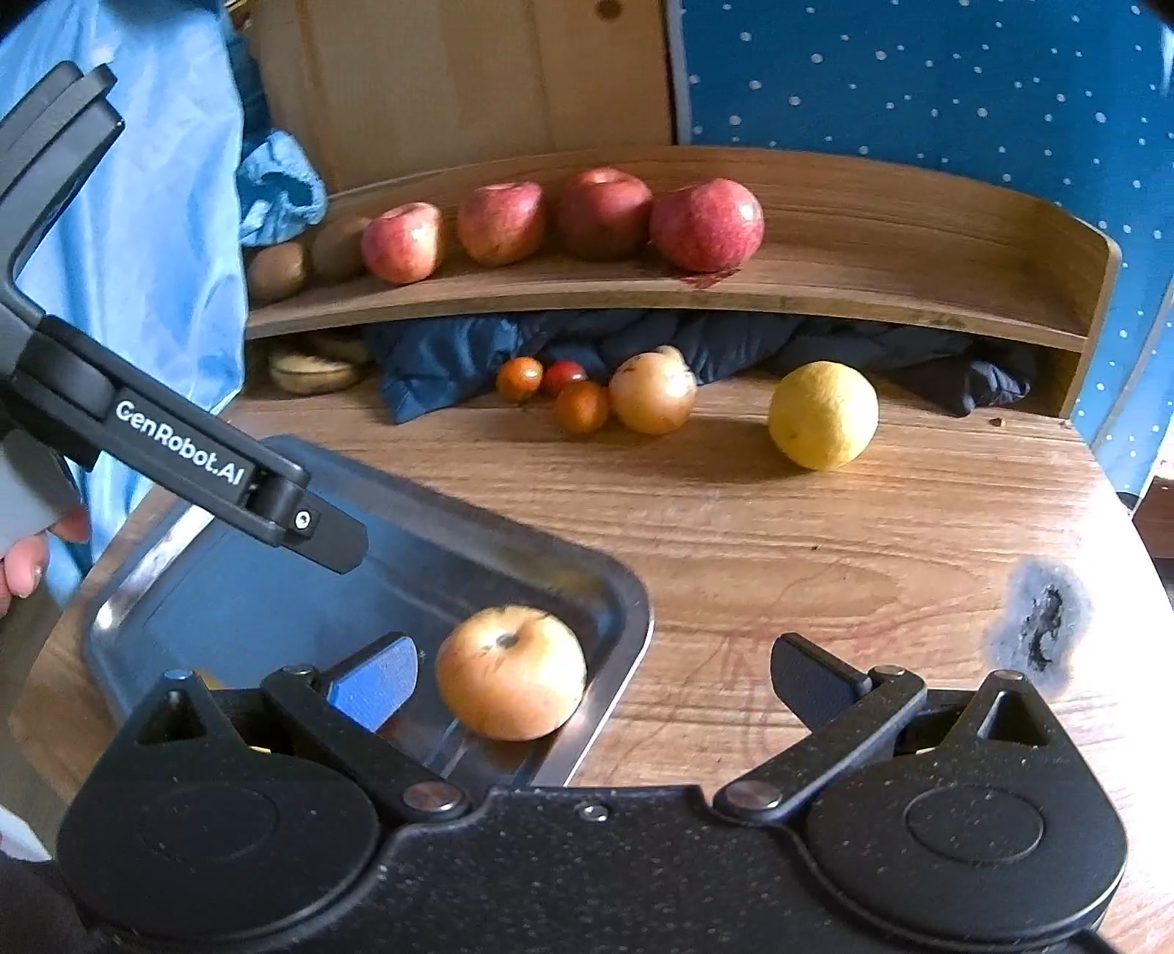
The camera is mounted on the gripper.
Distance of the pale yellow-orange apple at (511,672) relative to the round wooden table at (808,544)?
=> ~15.1 centimeters
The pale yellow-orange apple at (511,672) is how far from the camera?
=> ~16.5 centimeters
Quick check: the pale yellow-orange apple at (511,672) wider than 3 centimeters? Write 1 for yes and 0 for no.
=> 1
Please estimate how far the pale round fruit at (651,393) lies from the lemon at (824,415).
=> ~9.1 centimeters
